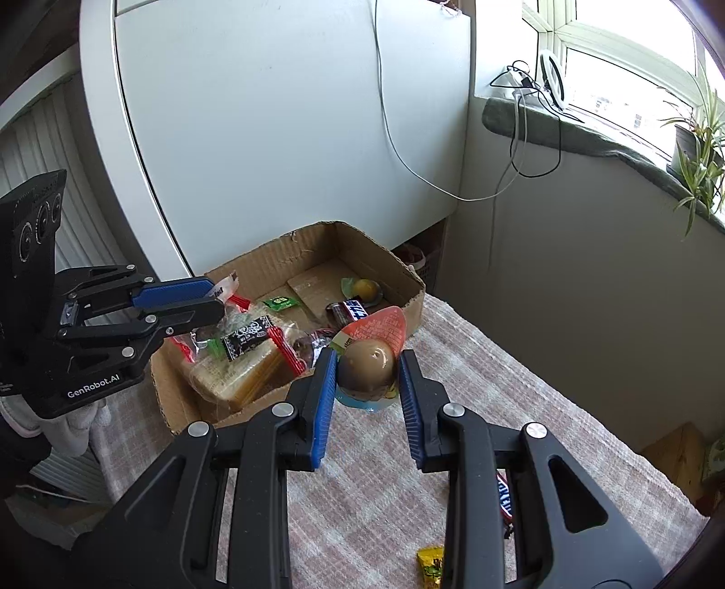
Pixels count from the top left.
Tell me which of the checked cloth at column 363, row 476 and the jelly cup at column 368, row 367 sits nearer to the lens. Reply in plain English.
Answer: The jelly cup is closer.
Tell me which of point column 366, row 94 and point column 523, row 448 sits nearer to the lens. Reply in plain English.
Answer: Point column 523, row 448 is closer.
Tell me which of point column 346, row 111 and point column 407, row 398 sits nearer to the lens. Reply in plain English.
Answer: Point column 407, row 398 is closer.
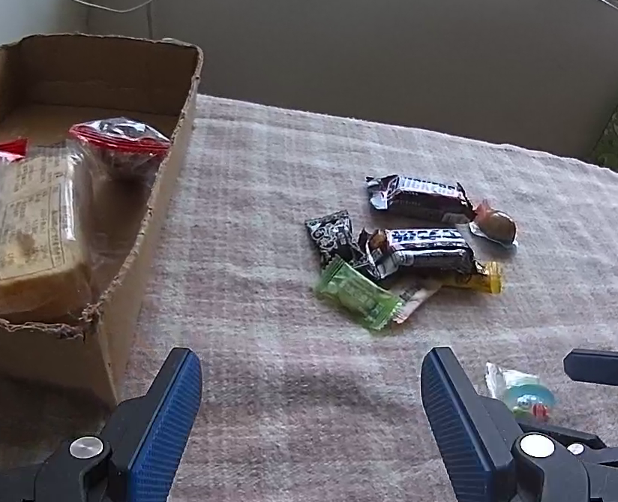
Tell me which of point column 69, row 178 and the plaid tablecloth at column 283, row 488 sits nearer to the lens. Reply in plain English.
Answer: The plaid tablecloth at column 283, row 488 is closer.
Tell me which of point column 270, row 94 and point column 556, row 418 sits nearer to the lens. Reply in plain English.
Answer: Point column 556, row 418 is closer.
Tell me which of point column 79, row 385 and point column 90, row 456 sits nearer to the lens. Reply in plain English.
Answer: Point column 90, row 456 is closer.
